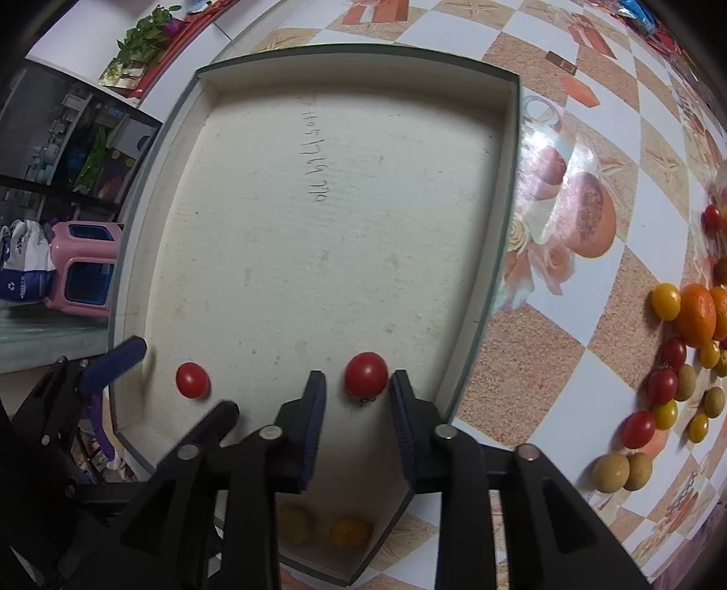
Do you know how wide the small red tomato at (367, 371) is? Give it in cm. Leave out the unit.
1.9
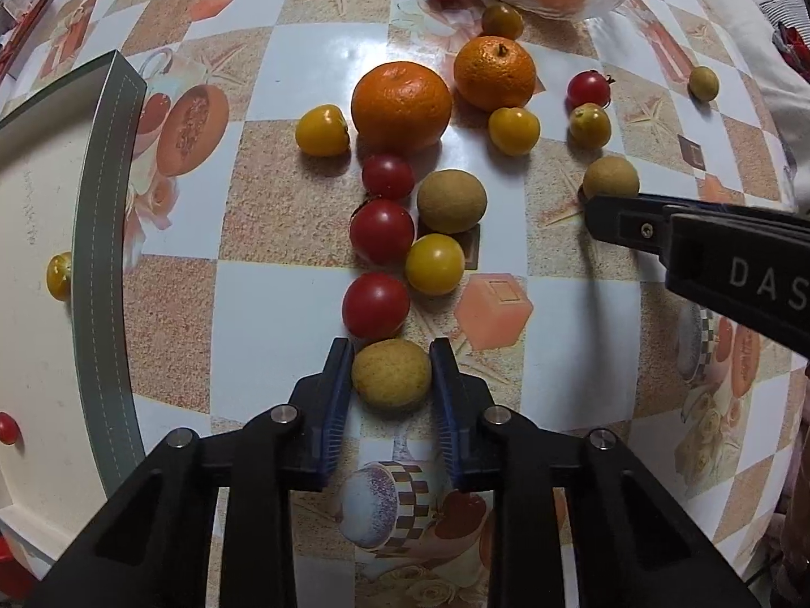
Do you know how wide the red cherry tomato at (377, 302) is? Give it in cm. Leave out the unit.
2.2
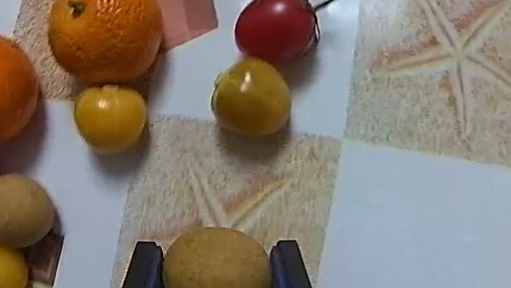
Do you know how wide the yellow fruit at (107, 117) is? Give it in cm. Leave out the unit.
2.1
